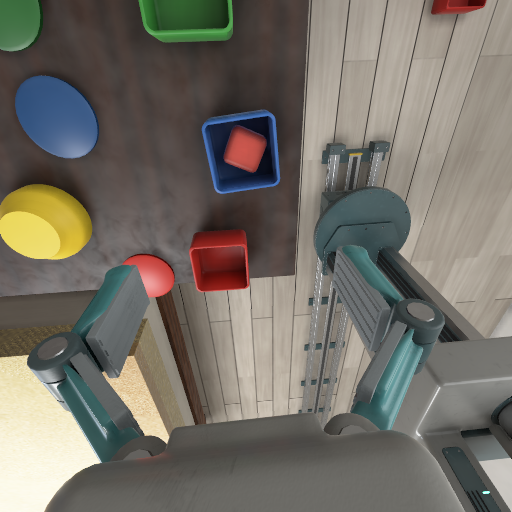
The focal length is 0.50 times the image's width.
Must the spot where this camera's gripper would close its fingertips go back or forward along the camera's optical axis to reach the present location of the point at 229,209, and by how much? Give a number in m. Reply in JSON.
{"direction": "forward", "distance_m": 0.299}

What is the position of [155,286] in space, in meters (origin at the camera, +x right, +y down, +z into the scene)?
(-0.188, 0.057, 0.497)

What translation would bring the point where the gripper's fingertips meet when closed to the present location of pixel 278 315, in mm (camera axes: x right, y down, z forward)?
(157, 386, 1633)

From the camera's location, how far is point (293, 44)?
327 millimetres

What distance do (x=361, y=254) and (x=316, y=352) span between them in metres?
2.058

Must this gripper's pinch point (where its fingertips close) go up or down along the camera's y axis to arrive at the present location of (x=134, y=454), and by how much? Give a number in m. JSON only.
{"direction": "down", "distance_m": 0.034}

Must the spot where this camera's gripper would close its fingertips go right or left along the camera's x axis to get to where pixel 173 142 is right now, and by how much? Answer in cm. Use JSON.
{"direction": "left", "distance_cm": 10.8}

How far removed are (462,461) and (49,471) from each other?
1.926 m

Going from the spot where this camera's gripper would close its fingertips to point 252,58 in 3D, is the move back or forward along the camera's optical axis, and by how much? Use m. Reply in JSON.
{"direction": "forward", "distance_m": 0.195}

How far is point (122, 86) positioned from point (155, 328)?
1.169 m

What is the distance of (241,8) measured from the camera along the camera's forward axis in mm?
306

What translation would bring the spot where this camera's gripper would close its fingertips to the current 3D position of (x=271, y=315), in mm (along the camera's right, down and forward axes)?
(111, 385, 1628)

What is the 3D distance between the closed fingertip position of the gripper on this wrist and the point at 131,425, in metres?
0.078

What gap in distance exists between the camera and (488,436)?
21.65 inches

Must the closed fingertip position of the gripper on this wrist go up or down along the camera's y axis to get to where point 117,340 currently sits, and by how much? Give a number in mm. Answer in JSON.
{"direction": "down", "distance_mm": 24}

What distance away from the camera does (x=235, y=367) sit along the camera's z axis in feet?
6.659

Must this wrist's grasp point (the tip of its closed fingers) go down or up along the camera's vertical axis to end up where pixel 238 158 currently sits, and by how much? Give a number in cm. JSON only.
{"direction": "up", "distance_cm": 14.1}

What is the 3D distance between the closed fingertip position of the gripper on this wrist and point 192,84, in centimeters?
31.6

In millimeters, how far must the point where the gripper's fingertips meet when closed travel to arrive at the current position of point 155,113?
322

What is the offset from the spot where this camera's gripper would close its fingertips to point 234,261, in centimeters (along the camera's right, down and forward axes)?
(-3.1, 0.1, 34.9)
